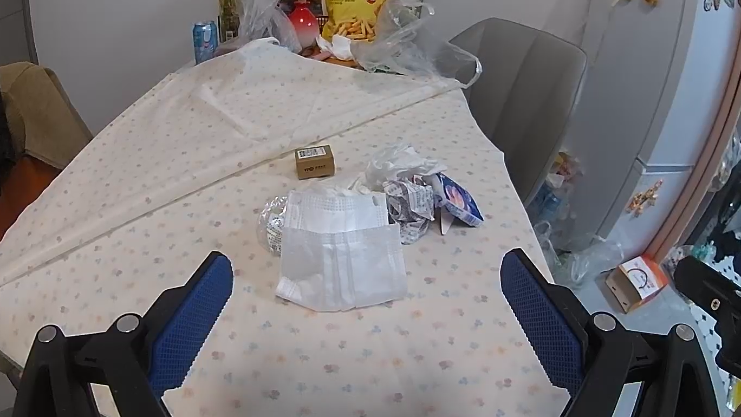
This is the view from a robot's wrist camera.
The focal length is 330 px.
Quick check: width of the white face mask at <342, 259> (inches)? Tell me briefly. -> About 4 in, judging by the image.
